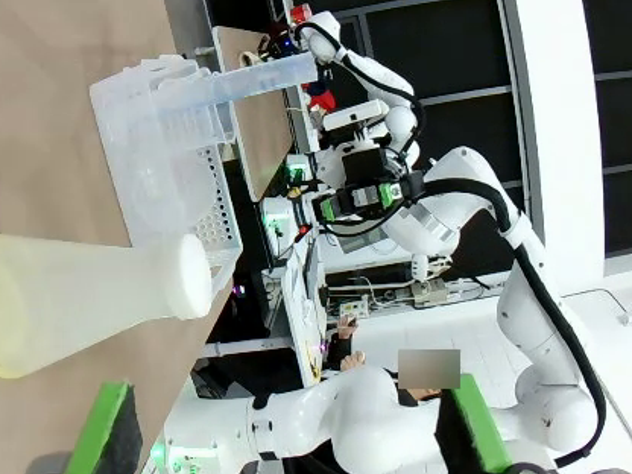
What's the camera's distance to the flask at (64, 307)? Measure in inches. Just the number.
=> 12.1
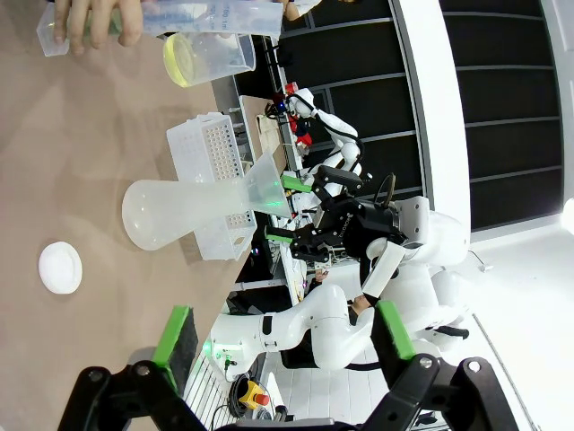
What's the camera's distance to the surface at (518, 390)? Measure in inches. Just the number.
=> 80.8
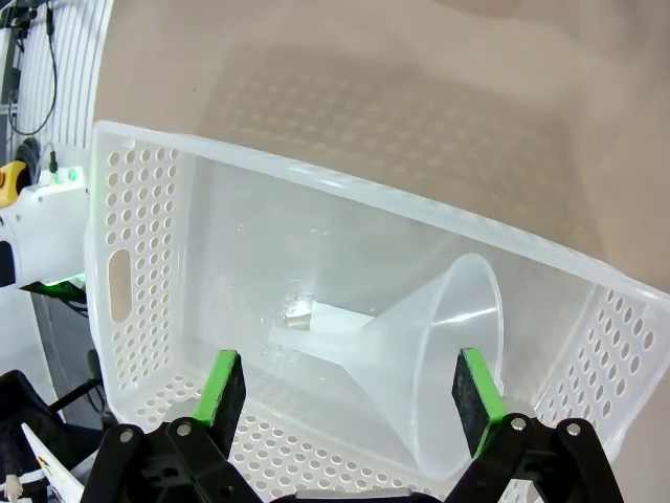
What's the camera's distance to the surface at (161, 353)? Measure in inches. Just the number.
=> 10.9
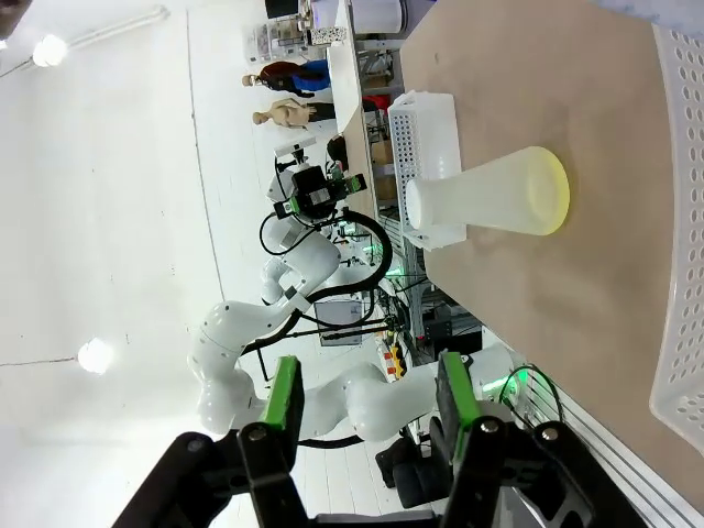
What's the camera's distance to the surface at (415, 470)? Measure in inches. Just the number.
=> 101.0
